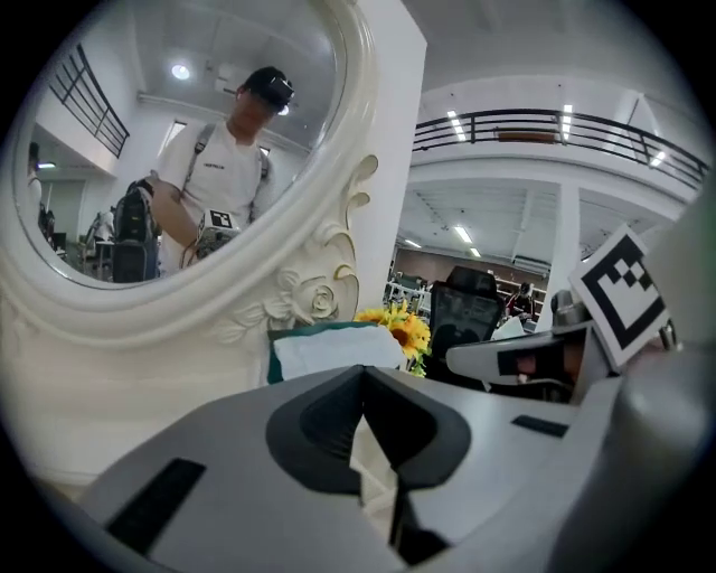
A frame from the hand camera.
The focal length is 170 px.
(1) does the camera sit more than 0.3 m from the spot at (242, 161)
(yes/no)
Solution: no
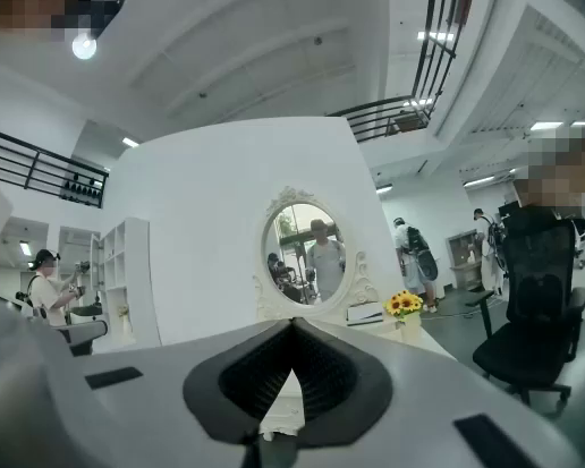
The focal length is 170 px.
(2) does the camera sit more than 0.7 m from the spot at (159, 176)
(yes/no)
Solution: yes
